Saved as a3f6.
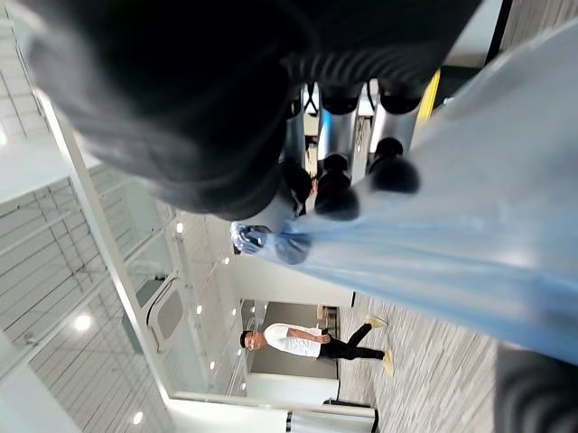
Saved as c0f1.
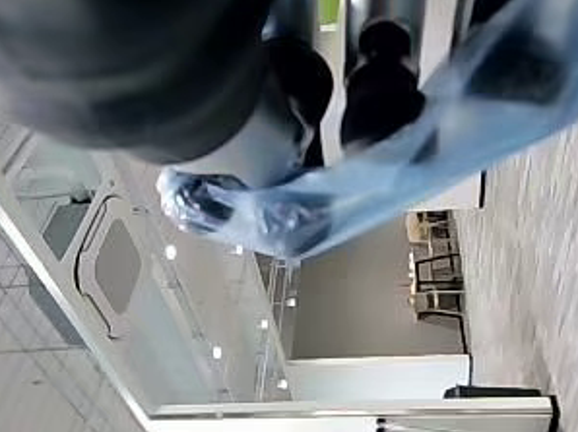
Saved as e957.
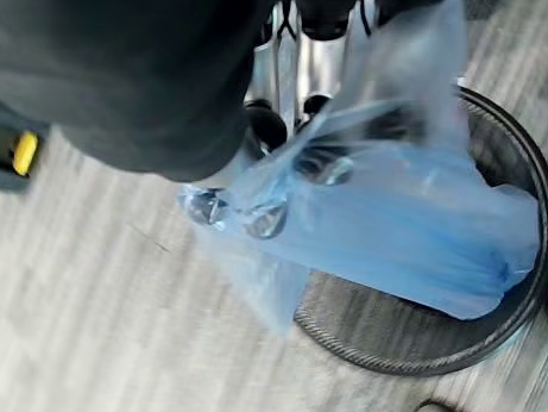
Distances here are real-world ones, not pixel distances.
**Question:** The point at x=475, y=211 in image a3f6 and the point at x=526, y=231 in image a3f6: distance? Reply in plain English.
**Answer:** The straight-line distance between the point at x=475, y=211 in image a3f6 and the point at x=526, y=231 in image a3f6 is 3.3 cm.

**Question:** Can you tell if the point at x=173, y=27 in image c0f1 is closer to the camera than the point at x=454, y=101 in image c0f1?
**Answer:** yes

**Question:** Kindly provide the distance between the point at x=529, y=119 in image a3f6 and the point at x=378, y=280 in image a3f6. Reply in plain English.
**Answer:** The direct distance between the point at x=529, y=119 in image a3f6 and the point at x=378, y=280 in image a3f6 works out to 16.6 cm.

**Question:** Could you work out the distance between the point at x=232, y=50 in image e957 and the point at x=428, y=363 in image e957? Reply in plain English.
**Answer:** As the crow flies, the point at x=232, y=50 in image e957 to the point at x=428, y=363 in image e957 is 50.2 cm.

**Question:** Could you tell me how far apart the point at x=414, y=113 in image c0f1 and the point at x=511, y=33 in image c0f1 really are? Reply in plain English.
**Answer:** The straight-line distance between the point at x=414, y=113 in image c0f1 and the point at x=511, y=33 in image c0f1 is 2.1 cm.

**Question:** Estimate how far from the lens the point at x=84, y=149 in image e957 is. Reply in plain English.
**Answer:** Seen from the camera, the point at x=84, y=149 in image e957 lies at a depth of 7.2 cm.

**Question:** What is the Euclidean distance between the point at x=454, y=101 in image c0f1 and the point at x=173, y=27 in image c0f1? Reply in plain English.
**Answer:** The distance from the point at x=454, y=101 in image c0f1 to the point at x=173, y=27 in image c0f1 is 4.2 cm.

